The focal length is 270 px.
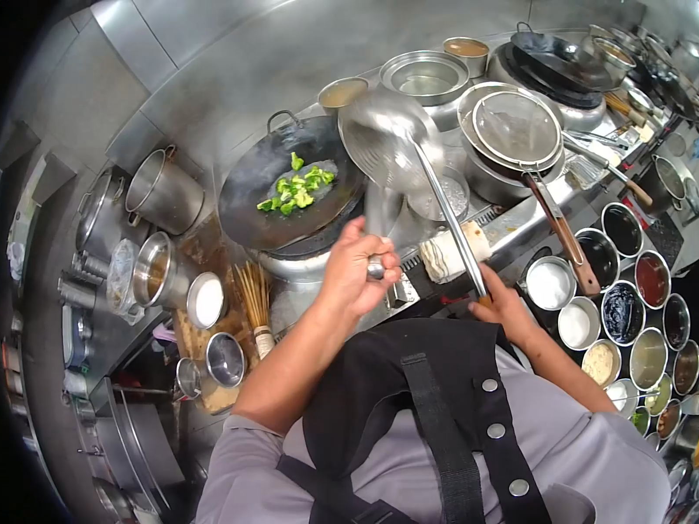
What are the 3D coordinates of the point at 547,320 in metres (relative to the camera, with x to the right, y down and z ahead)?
(0.439, 0.138, 0.479)

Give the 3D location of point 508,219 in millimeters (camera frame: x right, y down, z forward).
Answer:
(403, -110, 599)

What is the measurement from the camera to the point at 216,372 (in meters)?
0.652

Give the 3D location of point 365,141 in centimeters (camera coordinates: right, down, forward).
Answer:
(2.6, -24.8, 51.7)

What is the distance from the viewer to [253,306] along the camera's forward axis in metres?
0.685

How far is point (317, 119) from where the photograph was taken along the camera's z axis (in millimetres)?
736

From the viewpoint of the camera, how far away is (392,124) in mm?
426

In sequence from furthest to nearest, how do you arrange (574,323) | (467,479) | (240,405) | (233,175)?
(233,175), (574,323), (240,405), (467,479)

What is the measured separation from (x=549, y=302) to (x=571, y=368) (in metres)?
0.219

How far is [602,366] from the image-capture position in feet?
1.235

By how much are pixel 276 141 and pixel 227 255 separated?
0.386m

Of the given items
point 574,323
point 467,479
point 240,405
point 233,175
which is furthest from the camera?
point 233,175

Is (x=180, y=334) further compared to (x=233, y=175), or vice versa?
(x=180, y=334)

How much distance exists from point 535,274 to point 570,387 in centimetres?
28.8

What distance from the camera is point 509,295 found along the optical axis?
0.356 metres

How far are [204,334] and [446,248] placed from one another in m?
0.749

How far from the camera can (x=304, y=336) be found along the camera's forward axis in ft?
1.027

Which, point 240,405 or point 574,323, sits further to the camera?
point 574,323

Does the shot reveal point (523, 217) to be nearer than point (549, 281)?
No

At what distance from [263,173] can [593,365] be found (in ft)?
3.294

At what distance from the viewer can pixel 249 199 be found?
2.287 ft

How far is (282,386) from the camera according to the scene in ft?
0.997

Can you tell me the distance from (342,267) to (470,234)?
387mm
